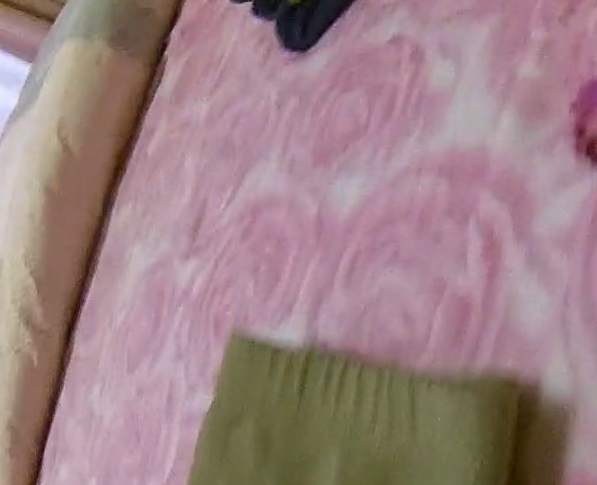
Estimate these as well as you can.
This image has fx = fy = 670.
**depth check: the spot at 573,471 vs the spot at 125,284, which is farther**
the spot at 125,284

**What is the distance between the spot at 12,451 and the spot at 297,57, measured point to point?**
0.478 meters

**Quick one: depth of the spot at 530,432?**
0.183 meters

**Compute the depth difference, the spot at 93,66 minus the spot at 297,57.**
0.217 meters

**Straight-line distance, the spot at 573,471 to the spot at 93,66?**
0.641 meters

**Is the distance from the camera to the spot at 373,315 smaller than the distance from the camera to the spot at 12,451? Yes or no?**
yes

**Report the point-to-point distance between the spot at 530,432 and the spot at 373,315.**
0.105 meters

